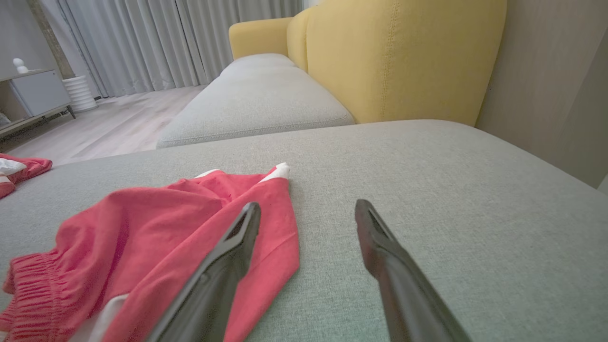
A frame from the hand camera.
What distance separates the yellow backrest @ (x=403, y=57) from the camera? Approx. 52.3 centimeters
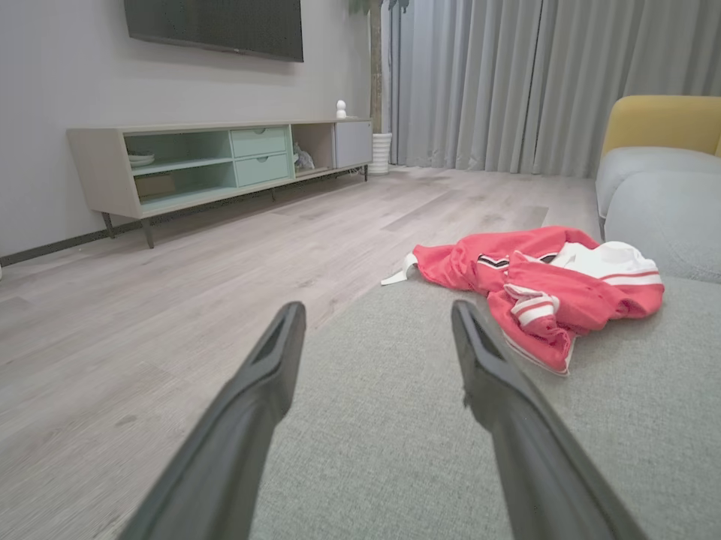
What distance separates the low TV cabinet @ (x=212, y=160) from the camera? Approx. 193.2 centimeters
